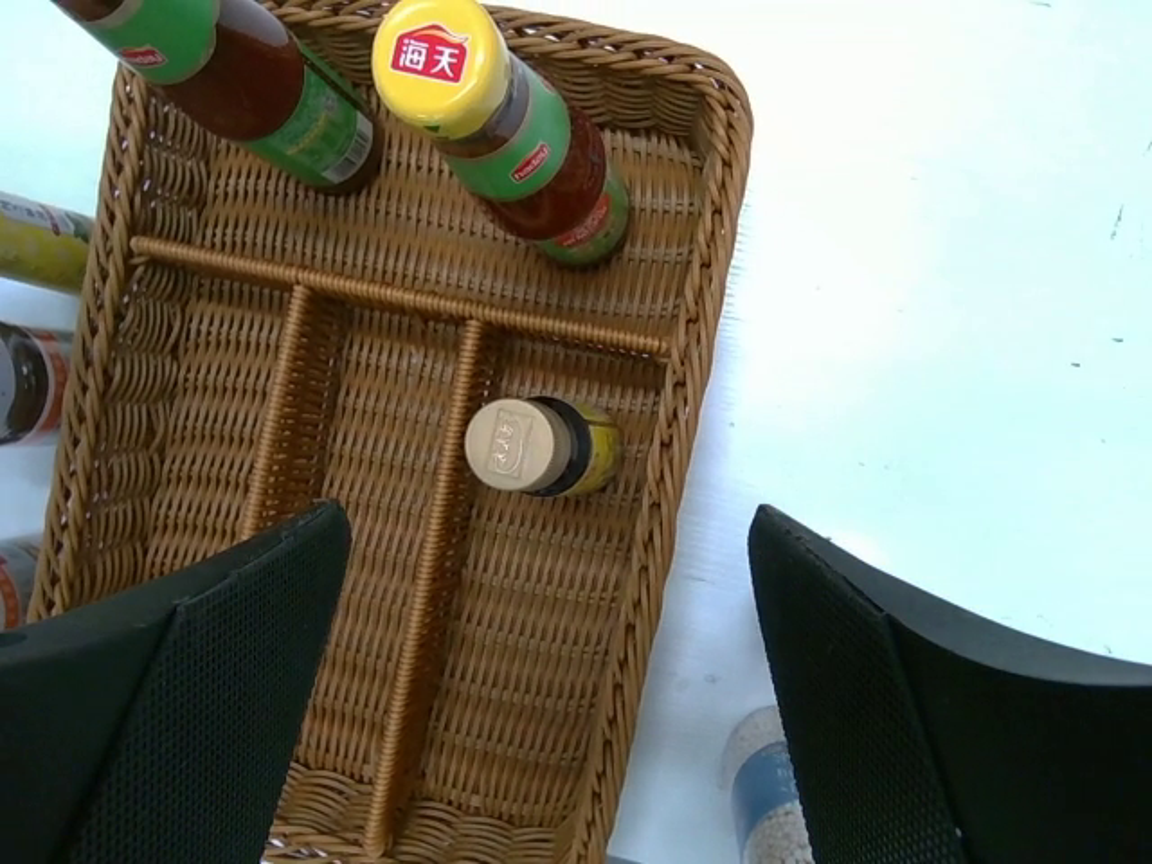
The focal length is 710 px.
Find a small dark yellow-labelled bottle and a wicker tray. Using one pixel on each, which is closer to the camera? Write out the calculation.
Small dark yellow-labelled bottle: at (542, 445), depth: about 21.0 cm
Wicker tray: at (294, 346), depth: about 32.4 cm
Compare the depths: 21.0 < 32.4
Closer: small dark yellow-labelled bottle
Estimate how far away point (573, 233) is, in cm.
27.9
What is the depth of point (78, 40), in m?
0.392
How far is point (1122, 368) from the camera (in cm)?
33.4
